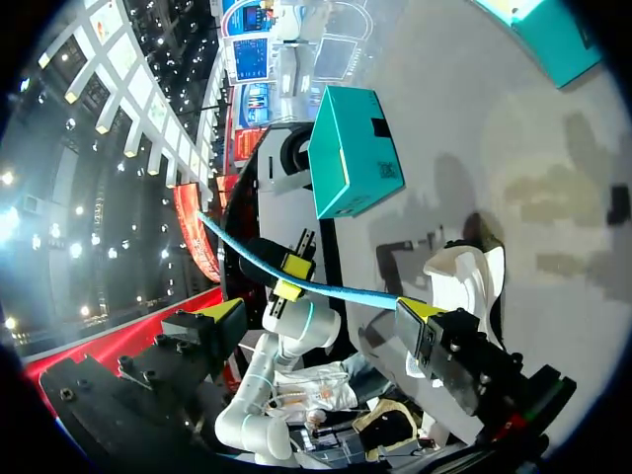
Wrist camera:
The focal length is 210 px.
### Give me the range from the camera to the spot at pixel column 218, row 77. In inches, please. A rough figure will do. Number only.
254

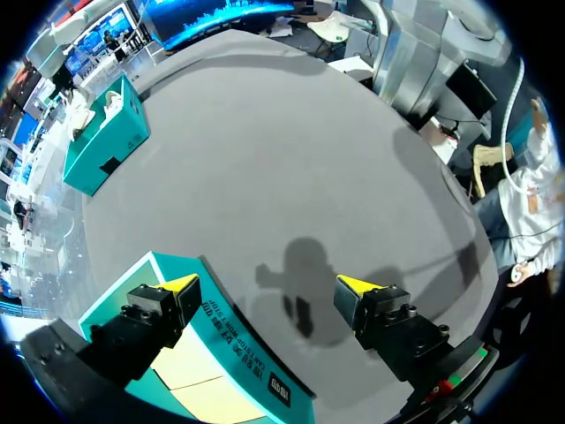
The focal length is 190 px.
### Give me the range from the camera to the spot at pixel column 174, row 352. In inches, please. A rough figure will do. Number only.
10

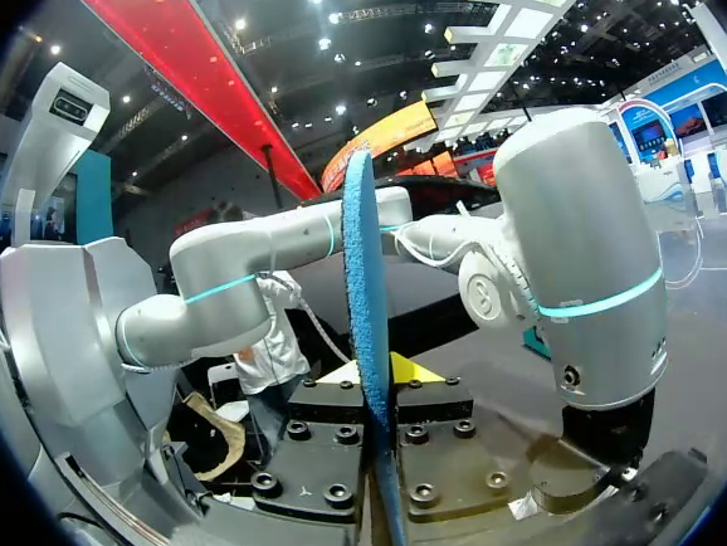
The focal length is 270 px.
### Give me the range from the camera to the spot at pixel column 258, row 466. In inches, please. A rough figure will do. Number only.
54

